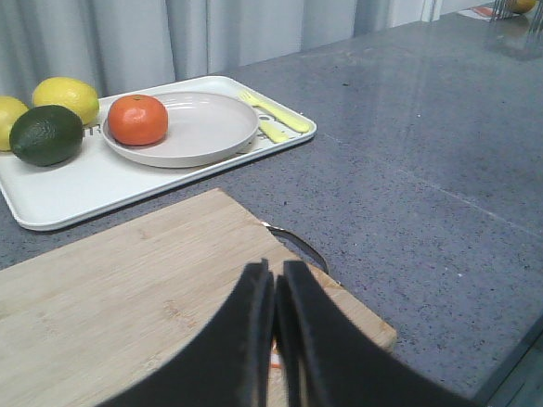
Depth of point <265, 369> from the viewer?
Approx. 90 mm
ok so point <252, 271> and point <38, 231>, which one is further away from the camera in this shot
Point <38, 231>
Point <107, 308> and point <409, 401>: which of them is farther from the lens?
Point <107, 308>
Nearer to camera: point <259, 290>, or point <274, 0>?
Point <259, 290>
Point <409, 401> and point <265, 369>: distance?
Approx. 35 mm
